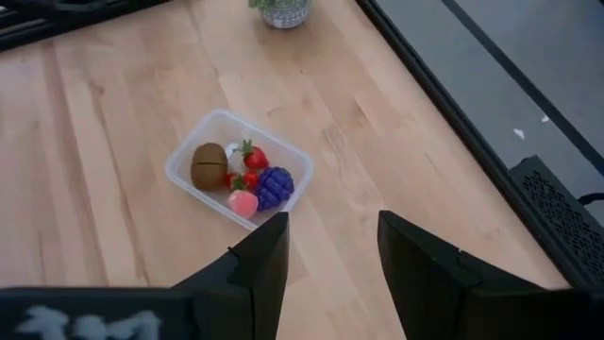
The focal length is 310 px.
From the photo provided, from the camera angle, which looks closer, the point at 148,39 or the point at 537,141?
the point at 148,39

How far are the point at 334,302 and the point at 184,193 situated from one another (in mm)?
253

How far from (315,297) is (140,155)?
1.068ft

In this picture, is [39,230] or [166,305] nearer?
[166,305]

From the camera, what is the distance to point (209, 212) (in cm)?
42.5

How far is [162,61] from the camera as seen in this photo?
523 mm

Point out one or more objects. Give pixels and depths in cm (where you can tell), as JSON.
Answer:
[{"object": "clear tupperware", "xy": [269, 135]}, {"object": "brown round fruit", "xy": [209, 164], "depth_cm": 39.7}]

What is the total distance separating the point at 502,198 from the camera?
1.436 ft

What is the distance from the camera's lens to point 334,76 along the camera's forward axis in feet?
1.691

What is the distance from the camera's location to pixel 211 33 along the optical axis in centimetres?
54.9

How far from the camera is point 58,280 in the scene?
1.269 ft

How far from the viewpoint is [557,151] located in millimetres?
1421

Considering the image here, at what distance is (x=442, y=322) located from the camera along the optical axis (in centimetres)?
6.4

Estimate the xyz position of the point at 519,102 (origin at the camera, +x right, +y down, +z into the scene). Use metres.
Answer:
(1.093, -0.352, 1.528)

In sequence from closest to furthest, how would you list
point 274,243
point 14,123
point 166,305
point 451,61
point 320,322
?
1. point 166,305
2. point 274,243
3. point 320,322
4. point 14,123
5. point 451,61

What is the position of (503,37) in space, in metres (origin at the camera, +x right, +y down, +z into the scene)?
(1.129, -0.759, 1.702)

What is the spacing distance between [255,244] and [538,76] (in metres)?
2.041

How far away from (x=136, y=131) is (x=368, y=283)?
40.7cm
